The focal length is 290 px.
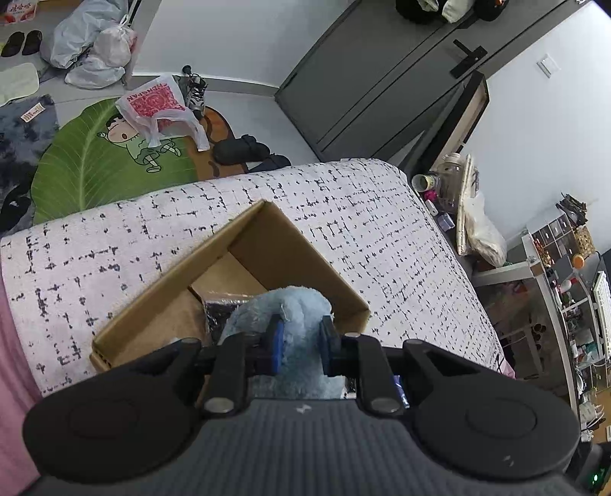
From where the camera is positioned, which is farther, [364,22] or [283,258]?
[364,22]

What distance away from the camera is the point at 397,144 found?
3.933 feet

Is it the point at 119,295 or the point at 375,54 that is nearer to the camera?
the point at 119,295

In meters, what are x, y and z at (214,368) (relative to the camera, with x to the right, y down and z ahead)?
(-0.025, 0.032, 0.073)

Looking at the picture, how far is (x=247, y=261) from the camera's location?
0.310 m

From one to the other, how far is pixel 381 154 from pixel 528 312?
97.9cm

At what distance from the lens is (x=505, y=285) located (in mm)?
910

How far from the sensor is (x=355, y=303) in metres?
0.276

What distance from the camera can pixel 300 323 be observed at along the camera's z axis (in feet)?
0.451

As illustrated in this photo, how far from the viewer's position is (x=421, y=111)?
3.520 feet

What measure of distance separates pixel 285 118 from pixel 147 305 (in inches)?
60.55

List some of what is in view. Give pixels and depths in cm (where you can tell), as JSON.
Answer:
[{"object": "fluffy pale-blue plush toy", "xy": [283, 309], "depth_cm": 14.2}, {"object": "crinkly black-patterned plastic packet", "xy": [225, 305]}, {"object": "open brown cardboard box", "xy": [275, 244], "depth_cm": 28.1}]

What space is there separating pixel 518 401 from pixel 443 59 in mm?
1362

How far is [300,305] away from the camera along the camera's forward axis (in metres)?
0.144

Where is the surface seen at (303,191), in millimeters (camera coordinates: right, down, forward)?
(1, -99, 441)

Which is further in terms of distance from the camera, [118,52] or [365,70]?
[365,70]

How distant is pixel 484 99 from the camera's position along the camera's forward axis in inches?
32.92

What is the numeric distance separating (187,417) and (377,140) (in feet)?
4.540
